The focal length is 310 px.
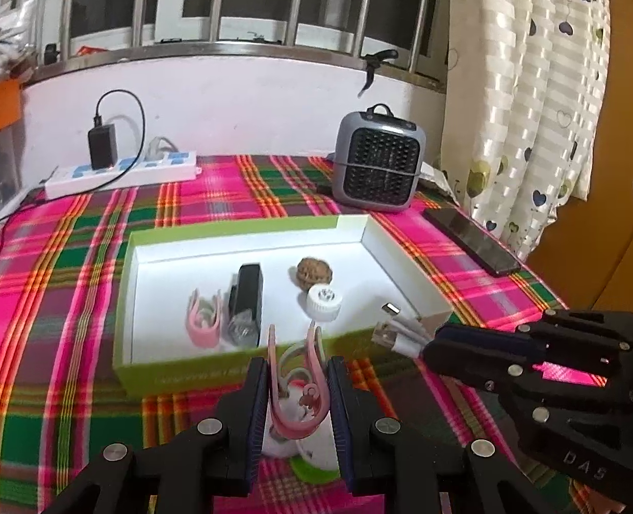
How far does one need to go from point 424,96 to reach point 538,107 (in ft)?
1.151

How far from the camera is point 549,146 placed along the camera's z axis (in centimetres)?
68.5

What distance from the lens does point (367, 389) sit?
20.1cm

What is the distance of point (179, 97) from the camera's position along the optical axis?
1.544 feet

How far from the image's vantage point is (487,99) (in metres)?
0.436

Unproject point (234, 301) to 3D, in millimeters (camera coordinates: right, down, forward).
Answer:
(-57, 31, 214)

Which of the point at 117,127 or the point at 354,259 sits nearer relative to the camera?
the point at 354,259

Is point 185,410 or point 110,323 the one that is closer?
point 185,410

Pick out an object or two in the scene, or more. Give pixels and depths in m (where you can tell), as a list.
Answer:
- walnut (311, 272): 0.258 m
- pink hair clip (296, 388)
- checked cloth (31, 348): 0.162 m
- box (204, 373): 0.166 m
- black gadget (248, 304): 0.210 m
- white cap (324, 303): 0.236 m

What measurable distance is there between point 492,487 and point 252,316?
0.567 ft

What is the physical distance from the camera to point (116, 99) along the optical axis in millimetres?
422

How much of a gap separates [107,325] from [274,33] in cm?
58.4

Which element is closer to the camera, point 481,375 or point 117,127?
point 481,375

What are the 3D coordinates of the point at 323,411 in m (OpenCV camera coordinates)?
(0.003, 0.055, 0.103)

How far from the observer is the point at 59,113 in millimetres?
380

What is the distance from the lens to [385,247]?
0.313 meters

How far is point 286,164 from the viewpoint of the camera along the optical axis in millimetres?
558

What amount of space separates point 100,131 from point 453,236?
1.764ft
